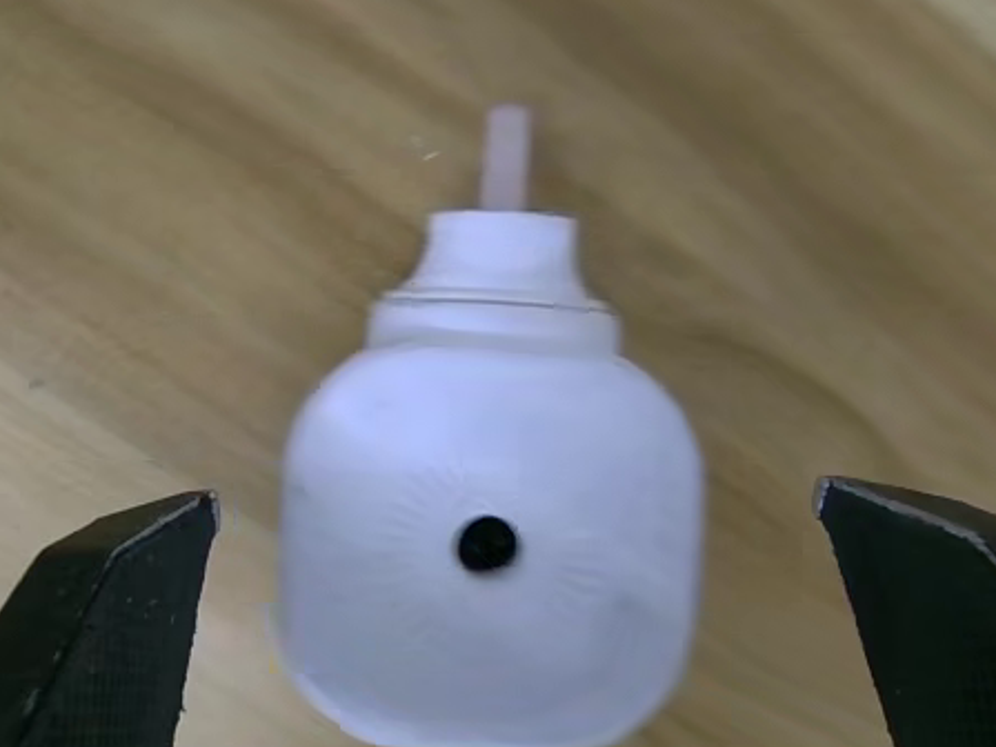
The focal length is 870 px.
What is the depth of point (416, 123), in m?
0.145
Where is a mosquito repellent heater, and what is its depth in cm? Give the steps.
Pixel: (490, 550)
Edge pixels: (296, 422), (692, 441)
Size in the image = √((692 - 296)² + (441 - 422)²) = 396 px
Physical size ≈ 5.0 cm
Depth = focal length · physical size / size in the image = 870 · 5.0 / 396 = 11.0 cm
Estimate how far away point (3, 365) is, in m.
0.147
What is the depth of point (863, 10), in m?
0.146
